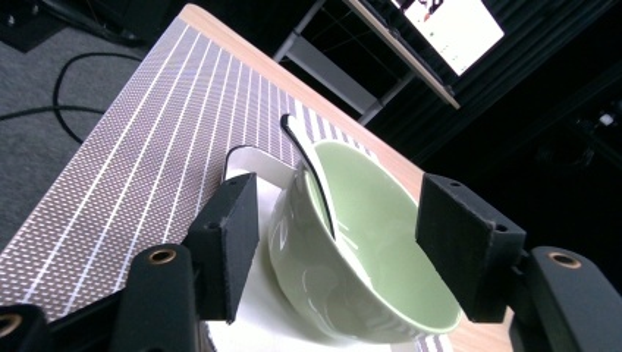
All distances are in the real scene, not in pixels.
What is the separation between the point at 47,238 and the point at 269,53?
216.5cm

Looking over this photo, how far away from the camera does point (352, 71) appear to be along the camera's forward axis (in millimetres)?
2072

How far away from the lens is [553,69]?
1359 millimetres

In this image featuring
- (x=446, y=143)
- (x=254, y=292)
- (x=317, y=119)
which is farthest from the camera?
(x=446, y=143)

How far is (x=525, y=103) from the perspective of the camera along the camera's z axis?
1.448 m

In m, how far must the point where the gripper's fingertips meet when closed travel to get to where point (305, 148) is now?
0.039

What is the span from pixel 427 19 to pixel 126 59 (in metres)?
1.565

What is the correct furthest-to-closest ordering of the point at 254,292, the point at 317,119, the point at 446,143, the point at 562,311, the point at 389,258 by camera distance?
the point at 446,143 > the point at 317,119 > the point at 389,258 > the point at 254,292 > the point at 562,311

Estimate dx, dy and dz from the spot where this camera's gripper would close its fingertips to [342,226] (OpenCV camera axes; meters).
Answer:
(0.014, 0.031, 0.121)

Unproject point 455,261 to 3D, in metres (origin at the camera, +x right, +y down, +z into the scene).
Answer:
(0.038, 0.023, 0.082)

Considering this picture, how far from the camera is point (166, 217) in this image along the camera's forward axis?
0.547ft

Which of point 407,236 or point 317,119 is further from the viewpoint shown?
point 317,119

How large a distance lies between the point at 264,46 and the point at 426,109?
4.198ft

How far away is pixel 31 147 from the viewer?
0.837 meters

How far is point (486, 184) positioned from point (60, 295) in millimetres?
1851

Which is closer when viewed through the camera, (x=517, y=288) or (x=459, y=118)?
(x=517, y=288)

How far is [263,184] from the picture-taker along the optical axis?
0.237 metres

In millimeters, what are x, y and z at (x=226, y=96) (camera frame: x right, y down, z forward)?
(-75, -72, 288)

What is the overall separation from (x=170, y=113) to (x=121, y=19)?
1413 mm

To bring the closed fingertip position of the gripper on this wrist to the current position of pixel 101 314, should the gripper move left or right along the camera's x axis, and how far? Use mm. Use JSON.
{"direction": "left", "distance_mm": 49}

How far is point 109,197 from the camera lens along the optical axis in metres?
0.153

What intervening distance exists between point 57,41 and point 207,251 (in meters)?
1.465

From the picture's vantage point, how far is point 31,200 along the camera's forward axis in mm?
757

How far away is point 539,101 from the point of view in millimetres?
1442

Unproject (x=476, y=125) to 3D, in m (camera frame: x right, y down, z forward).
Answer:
(0.799, -0.240, 1.516)

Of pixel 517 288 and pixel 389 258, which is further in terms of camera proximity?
pixel 389 258

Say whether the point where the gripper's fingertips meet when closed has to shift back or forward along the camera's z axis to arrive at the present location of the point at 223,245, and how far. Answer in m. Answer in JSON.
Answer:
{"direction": "back", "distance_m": 0.043}
